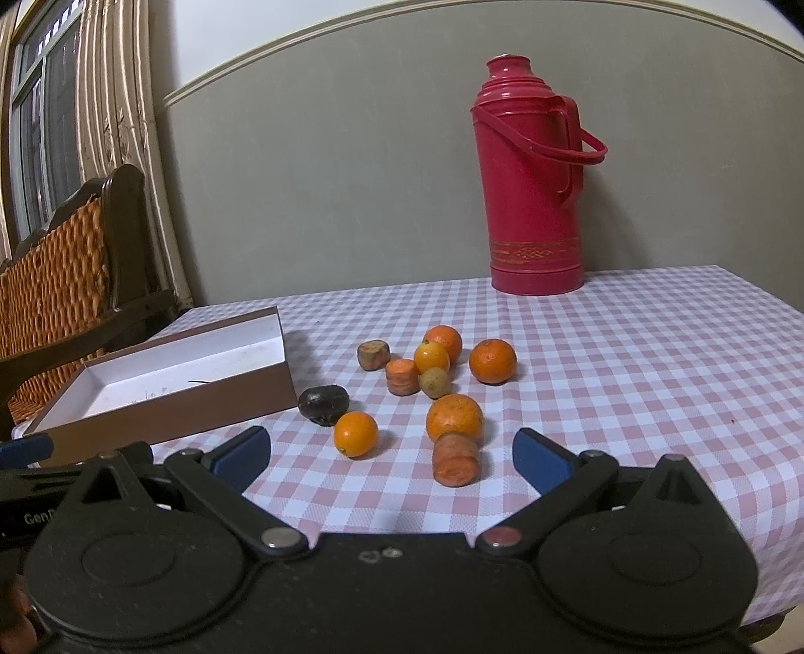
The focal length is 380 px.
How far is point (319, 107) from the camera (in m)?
0.613
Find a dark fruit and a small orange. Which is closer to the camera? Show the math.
Dark fruit: pixel (322, 405), depth ~ 28.9 cm
Small orange: pixel (356, 436), depth ~ 24.8 cm
Depths: 24.8 < 28.9
Closer: small orange
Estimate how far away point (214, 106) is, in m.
0.653
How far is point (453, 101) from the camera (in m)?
0.556
